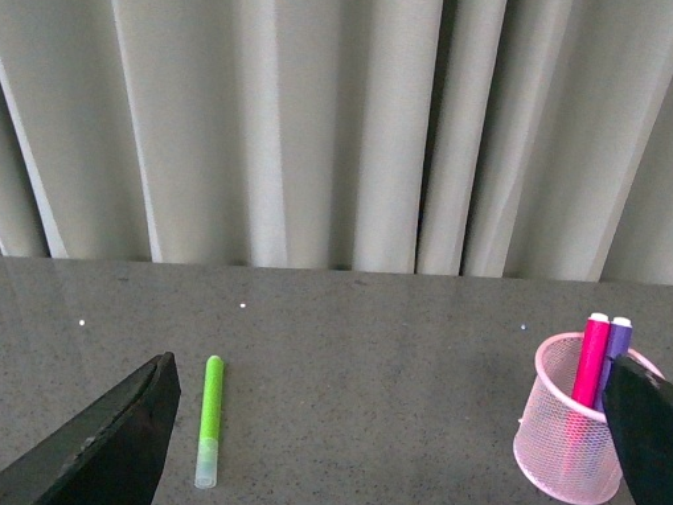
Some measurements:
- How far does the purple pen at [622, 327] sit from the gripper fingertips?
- 0.323 m
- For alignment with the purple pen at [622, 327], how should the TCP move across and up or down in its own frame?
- right: 0.188 m, down: 0.150 m
